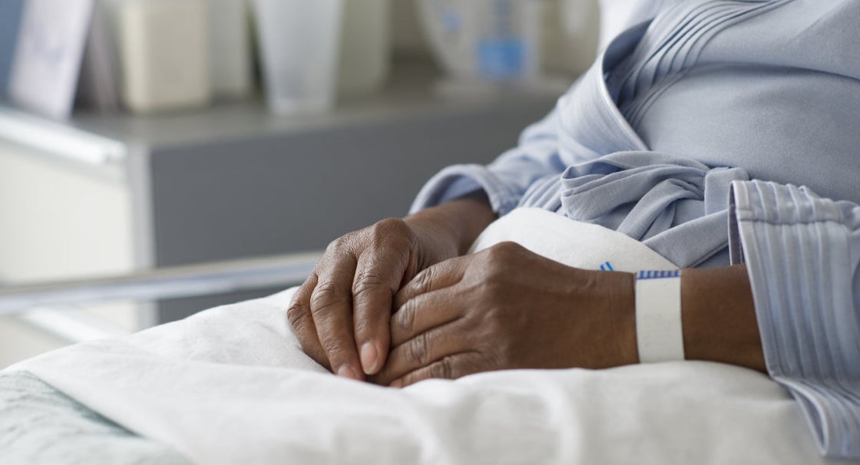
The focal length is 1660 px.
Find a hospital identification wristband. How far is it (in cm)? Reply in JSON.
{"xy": [659, 316], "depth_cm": 101.3}
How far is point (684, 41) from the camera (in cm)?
120.3
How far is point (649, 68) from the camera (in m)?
1.225
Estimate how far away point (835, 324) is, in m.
1.000
